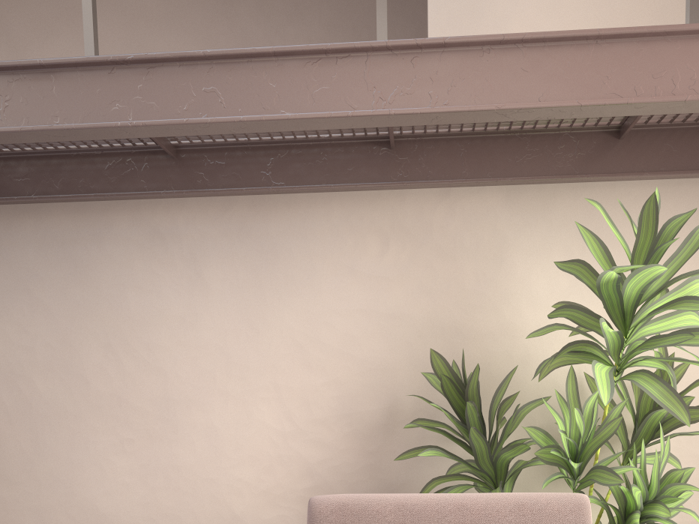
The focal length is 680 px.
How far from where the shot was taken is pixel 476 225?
280 centimetres

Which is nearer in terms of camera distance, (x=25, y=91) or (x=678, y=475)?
(x=678, y=475)

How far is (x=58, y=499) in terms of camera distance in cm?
277

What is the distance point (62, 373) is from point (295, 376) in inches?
38.8

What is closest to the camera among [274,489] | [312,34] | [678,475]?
[678,475]

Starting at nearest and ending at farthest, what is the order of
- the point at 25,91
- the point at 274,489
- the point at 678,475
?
1. the point at 678,475
2. the point at 25,91
3. the point at 274,489

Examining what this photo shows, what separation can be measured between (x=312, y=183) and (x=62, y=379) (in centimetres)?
131

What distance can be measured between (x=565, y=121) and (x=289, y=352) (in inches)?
53.8

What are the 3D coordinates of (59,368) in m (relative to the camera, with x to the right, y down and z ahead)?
(-1.21, 0.44, 2.87)

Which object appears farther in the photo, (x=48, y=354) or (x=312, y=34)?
(x=312, y=34)

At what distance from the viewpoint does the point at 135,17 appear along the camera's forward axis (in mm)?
5103

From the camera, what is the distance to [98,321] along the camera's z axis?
2.89 meters

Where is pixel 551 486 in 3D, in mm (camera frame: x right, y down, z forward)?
(813, 876, 2583)

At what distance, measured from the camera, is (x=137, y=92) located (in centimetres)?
225

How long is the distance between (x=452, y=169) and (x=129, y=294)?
1.39 metres

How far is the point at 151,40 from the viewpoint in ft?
16.6

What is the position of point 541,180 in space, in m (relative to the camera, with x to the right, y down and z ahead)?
(0.74, -0.30, 2.76)

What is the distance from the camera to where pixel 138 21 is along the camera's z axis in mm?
5098

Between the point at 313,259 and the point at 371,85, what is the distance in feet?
2.77

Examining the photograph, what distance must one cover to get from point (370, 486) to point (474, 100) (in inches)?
57.5

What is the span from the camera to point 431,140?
2.86m

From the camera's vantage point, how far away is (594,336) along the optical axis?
8.78 ft
